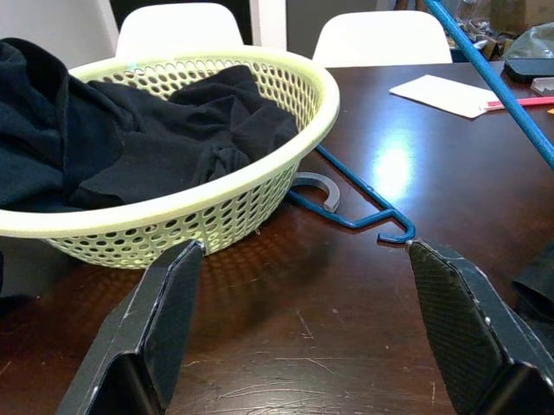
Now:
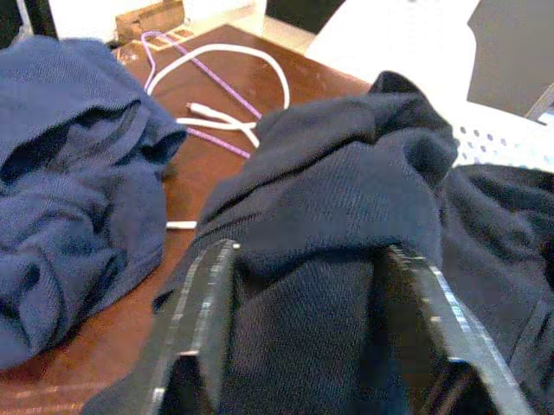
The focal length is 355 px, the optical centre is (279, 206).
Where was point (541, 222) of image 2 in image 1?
[221, 104]
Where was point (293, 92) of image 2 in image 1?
hidden
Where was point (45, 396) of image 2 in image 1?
out of view
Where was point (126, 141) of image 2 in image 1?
out of view
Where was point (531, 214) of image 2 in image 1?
[214, 102]
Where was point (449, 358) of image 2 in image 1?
on the gripper
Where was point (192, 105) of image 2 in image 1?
out of view
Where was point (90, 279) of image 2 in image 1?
out of view
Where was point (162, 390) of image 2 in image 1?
on the gripper
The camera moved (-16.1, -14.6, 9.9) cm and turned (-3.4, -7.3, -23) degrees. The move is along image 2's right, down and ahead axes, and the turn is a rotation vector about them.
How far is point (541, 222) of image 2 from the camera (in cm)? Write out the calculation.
Match in image 1: (221, 104)
Lens distortion: small
Corrected for the turn = (221, 104) rotated by (3.4, 7.3, 23) degrees = (314, 76)
Parallax in x = 314 - 541 = -227 px
Pixels from centre = 314 - 279 = 35 px
Depth = (focal length * move right - pixels from centre * move ahead) / parallax = (355 * (-16.1) - 35 * 9.9) / (-227) = (-5715.5 - 346.5) / (-227) = -6062 / (-227) = 26.7 cm
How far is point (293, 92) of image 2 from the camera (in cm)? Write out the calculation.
Match in image 1: hidden, so can't triangulate
Depth ≈ 46.9 cm
